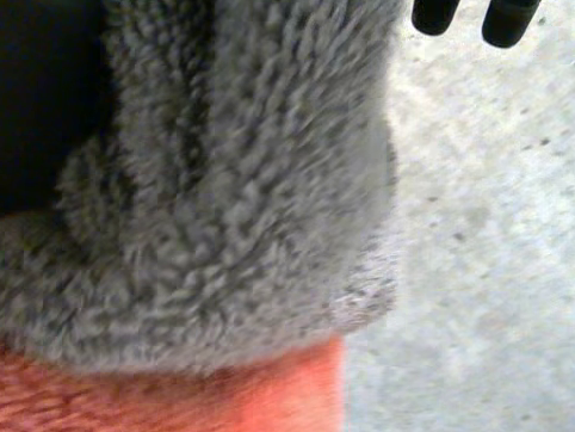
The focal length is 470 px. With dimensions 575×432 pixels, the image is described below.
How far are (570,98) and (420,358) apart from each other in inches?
13.50

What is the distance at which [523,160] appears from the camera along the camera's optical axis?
0.53m

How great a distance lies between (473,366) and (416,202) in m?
0.21

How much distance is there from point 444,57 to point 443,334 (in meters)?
0.32

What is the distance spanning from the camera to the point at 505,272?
0.54 metres

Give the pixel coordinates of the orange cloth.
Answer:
(88,419)

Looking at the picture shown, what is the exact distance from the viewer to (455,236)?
544 millimetres

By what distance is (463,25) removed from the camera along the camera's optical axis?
1.692 feet

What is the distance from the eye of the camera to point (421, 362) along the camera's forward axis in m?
0.56

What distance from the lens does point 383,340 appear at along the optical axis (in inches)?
22.30

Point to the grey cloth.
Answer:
[243,144]

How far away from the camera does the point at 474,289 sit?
0.55 meters

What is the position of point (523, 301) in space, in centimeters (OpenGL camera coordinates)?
(27.2, -9.8, -54.6)

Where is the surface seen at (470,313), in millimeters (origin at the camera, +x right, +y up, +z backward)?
(213, -113, -553)

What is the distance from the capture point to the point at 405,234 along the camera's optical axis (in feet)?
1.80

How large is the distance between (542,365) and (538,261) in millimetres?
122
